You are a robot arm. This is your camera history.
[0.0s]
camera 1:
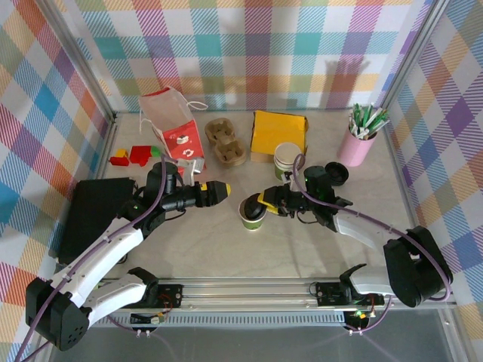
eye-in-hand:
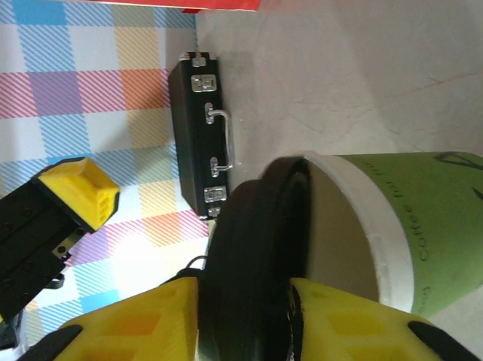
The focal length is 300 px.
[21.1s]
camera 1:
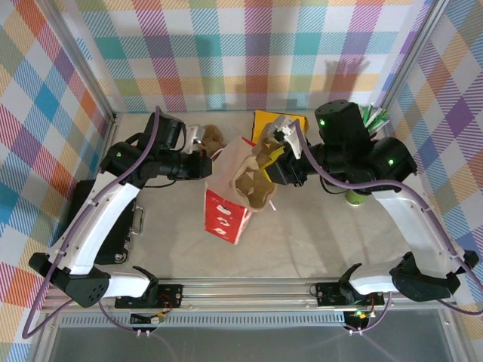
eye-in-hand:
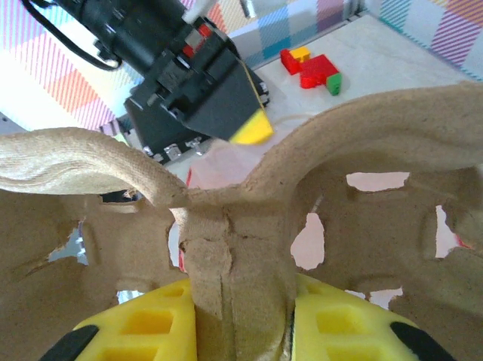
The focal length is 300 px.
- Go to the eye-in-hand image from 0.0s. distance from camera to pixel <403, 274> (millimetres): 91
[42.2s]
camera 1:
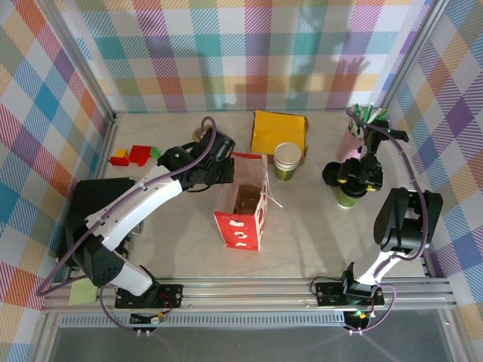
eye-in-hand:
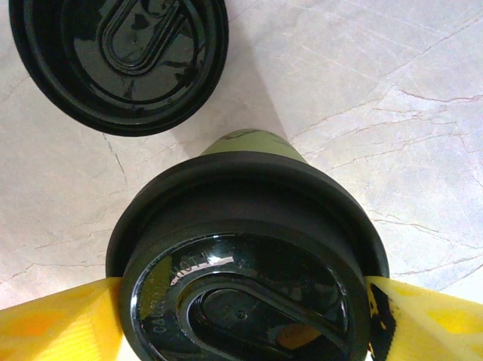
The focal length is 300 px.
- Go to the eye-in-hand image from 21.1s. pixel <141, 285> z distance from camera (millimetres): 116
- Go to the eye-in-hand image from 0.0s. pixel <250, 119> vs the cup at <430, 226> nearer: cup at <430, 226>
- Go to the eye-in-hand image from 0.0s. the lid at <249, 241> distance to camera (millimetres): 86
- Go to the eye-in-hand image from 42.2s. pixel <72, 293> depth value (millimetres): 79
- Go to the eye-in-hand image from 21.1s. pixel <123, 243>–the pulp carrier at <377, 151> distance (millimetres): 97
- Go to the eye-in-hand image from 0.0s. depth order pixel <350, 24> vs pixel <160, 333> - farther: pixel <350, 24>
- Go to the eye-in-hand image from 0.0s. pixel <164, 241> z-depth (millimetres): 761
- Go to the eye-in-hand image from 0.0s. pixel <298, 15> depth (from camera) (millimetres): 280
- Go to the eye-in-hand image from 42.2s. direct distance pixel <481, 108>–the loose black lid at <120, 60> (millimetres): 202
